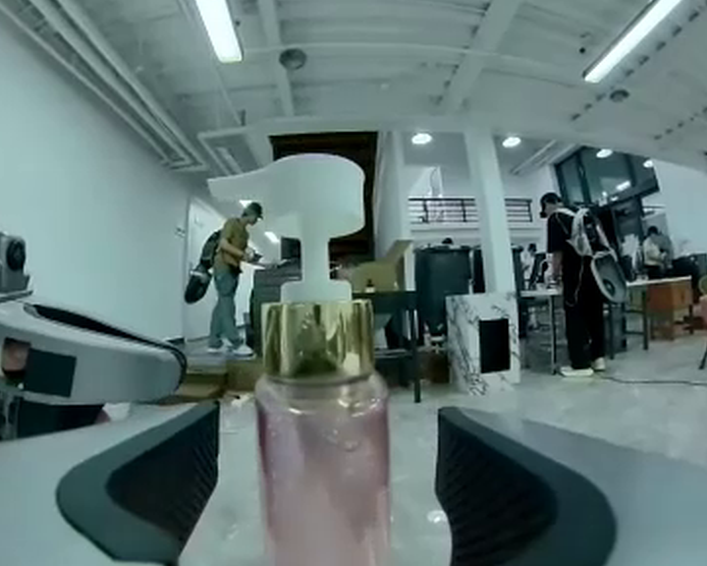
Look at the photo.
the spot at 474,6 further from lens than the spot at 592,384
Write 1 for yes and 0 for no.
0
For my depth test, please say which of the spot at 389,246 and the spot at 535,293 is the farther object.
The spot at 389,246, by depth.
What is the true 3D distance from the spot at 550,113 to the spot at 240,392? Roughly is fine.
Best guess: 4.5 m.
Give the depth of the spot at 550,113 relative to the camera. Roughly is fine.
It's roughly 2.9 m from the lens.
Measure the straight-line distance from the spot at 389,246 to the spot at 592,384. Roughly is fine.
I get 2.4 m.
